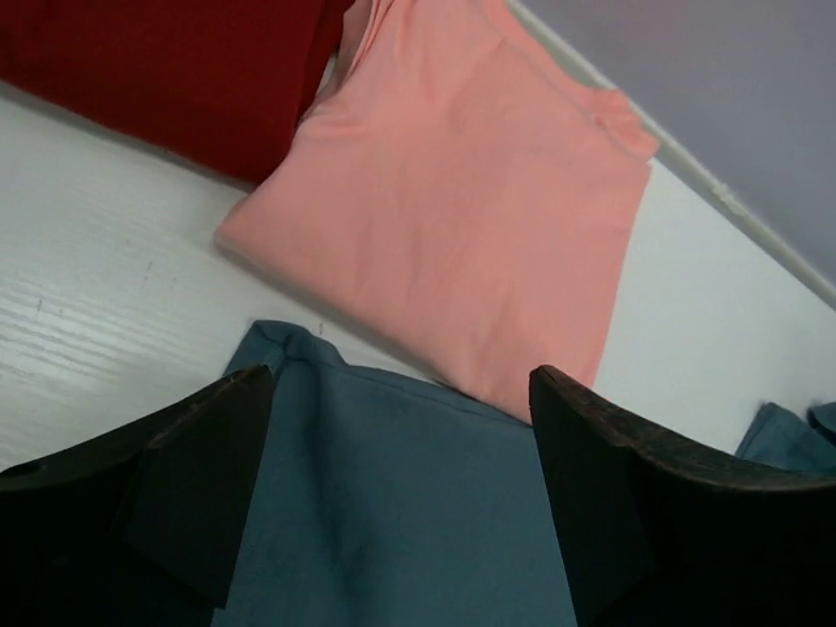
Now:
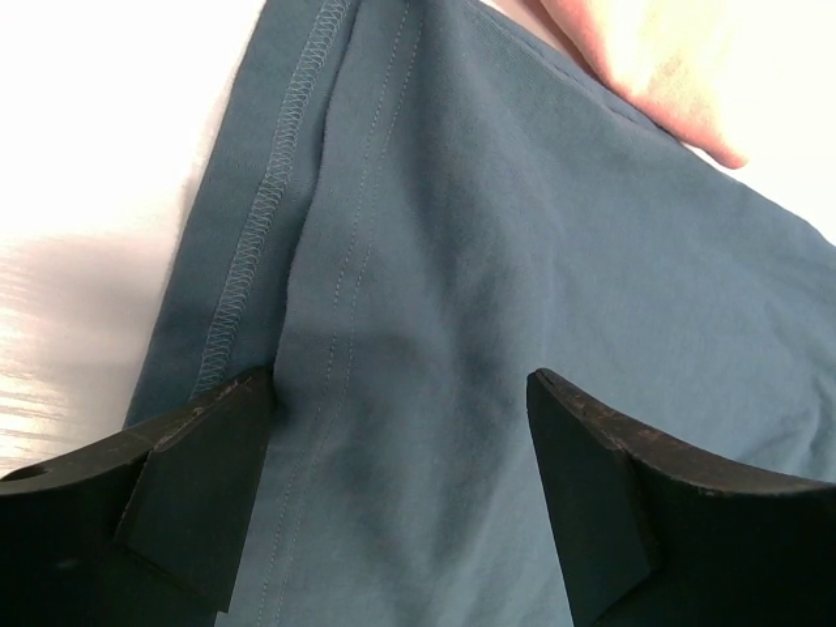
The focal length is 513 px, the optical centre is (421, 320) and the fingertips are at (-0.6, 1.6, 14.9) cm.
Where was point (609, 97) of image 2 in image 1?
[462, 401]
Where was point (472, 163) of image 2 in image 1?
[350, 468]
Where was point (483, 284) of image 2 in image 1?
[360, 551]
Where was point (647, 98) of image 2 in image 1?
[488, 401]
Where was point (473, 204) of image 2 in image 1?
[351, 495]
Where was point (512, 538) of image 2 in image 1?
out of view
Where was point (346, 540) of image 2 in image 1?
out of view
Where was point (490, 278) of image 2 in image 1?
[365, 547]
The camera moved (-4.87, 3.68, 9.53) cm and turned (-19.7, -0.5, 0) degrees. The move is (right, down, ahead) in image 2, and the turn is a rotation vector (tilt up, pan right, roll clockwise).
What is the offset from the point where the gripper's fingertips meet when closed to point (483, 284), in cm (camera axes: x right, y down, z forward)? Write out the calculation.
Same point in image 1: (360, 551)
Lens distortion: small
Corrected for the turn = (360, 551) rotated by (19.7, 0.5, 0) degrees = (370, 361)
Parallax in x = 370 - 483 = -113 px
Pixels from centre = 370 - 421 = -51 px
Depth = (focal length · move right - pixels from centre · move ahead) / parallax = (513 · (-4.87) - (-51) · 9.53) / (-113) = (-2498.31 - (-486.03)) / (-113) = -2012.28 / (-113) = 17.8 cm
Right of the camera = (x - centre x) · depth / focal length = (483 - 421) · 17.8 / 513 = 2.2 cm
Down from the camera = (y - centre y) · depth / focal length = (284 - 320) · 17.8 / 513 = -1.2 cm
From the fingertips = (right, down, depth) - fingertips = (2.2, -1.2, 17.8) - (-0.6, 1.6, 14.9) = (2.8, -2.8, 2.9) cm
Between the fingers? no
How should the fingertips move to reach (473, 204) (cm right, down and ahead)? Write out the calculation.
Same point in image 1: (351, 495)
Lens distortion: small
Corrected for the turn = (351, 495) rotated by (19.7, 0.5, 0) degrees = (359, 312)
Parallax in x = 359 - 473 = -114 px
Pixels from centre = 359 - 421 = -62 px
Depth = (focal length · move right - pixels from centre · move ahead) / parallax = (513 · (-4.87) - (-62) · 9.53) / (-114) = (-2498.31 - (-590.86)) / (-114) = -1907.45 / (-114) = 16.7 cm
Right of the camera = (x - centre x) · depth / focal length = (473 - 421) · 16.7 / 513 = 1.7 cm
Down from the camera = (y - centre y) · depth / focal length = (204 - 320) · 16.7 / 513 = -3.8 cm
From the fingertips = (right, down, depth) - fingertips = (1.7, -3.8, 16.7) - (-0.6, 1.6, 14.9) = (2.3, -5.4, 1.8) cm
Between the fingers? no
